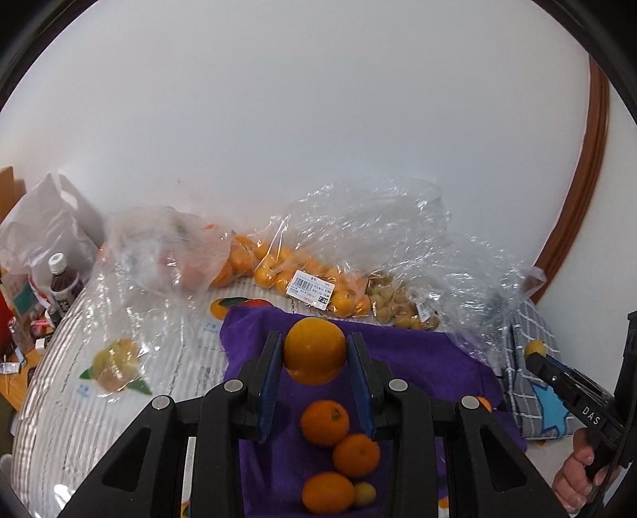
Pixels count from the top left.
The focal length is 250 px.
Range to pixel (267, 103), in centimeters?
28.3cm

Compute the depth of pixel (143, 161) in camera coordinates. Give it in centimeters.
30.3cm

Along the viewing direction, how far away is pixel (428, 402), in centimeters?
6.8cm

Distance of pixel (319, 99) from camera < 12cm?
No

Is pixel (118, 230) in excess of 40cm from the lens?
No

